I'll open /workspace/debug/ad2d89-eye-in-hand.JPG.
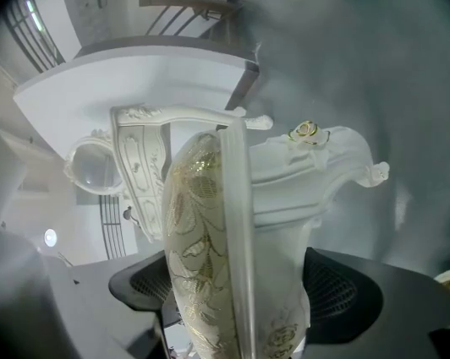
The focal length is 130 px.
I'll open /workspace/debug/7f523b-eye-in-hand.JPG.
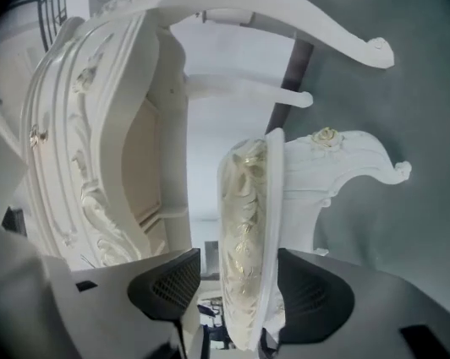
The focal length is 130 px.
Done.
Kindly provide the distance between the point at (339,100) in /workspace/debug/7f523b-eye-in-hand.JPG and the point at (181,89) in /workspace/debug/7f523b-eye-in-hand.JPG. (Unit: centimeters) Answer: Roughly 57.7 cm
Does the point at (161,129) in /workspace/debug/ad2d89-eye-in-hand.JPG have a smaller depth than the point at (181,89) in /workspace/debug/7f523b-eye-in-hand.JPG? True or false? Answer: False
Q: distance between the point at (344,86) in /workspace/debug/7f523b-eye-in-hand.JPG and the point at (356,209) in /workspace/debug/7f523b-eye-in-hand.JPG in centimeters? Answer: Roughly 44.8 cm
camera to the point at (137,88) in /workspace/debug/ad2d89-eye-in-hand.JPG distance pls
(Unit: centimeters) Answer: Roughly 78.1 cm
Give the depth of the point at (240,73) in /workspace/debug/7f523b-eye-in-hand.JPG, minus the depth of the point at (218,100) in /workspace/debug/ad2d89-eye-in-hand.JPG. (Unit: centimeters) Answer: -46.5 cm
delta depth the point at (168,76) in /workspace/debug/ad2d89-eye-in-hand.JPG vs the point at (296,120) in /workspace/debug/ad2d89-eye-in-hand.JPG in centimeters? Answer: Roughly 26.2 cm
